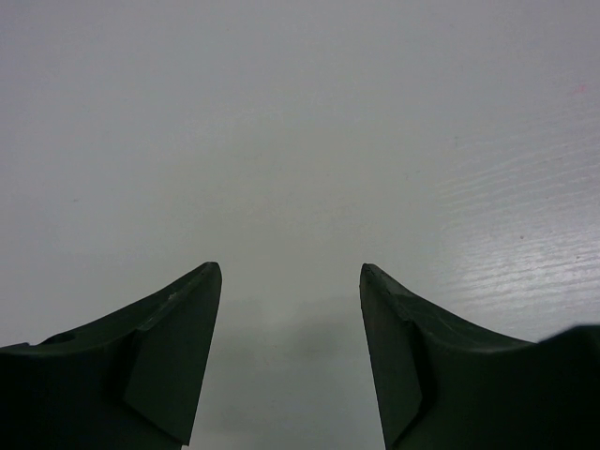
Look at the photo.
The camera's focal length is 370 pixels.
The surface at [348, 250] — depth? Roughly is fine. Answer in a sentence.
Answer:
Seen from the camera, the surface at [348, 250] lies at a depth of 23 centimetres.
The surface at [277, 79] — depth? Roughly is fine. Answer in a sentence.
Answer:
Seen from the camera, the surface at [277, 79] lies at a depth of 27 centimetres.
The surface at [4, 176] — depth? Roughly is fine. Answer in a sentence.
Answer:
Seen from the camera, the surface at [4, 176] lies at a depth of 34 centimetres.
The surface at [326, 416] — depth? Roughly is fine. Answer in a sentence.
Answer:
Seen from the camera, the surface at [326, 416] lies at a depth of 21 centimetres.
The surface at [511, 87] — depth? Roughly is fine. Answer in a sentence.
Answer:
Seen from the camera, the surface at [511, 87] lies at a depth of 22 centimetres.
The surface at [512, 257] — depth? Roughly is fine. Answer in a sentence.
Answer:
Seen from the camera, the surface at [512, 257] lies at a depth of 20 centimetres.
